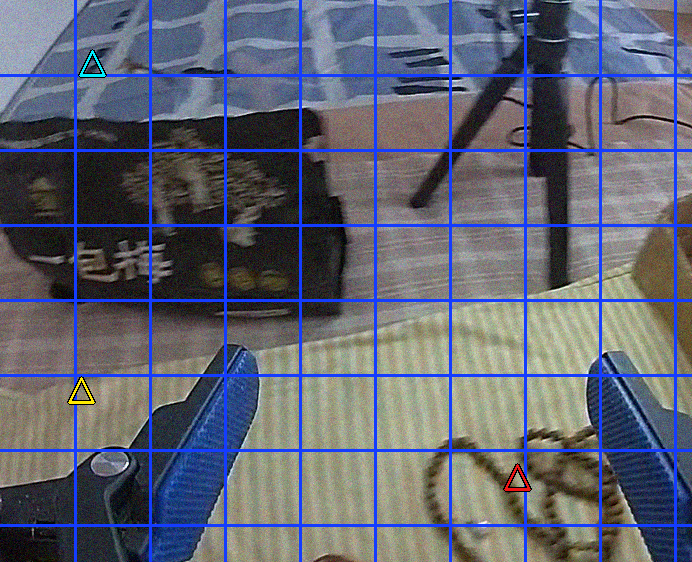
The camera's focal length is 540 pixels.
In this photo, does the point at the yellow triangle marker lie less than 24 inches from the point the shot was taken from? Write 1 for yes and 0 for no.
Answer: 1
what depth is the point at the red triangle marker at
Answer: 10.7 inches
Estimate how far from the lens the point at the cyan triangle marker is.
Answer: 26.3 inches
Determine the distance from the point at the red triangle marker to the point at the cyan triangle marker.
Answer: 29.0 inches
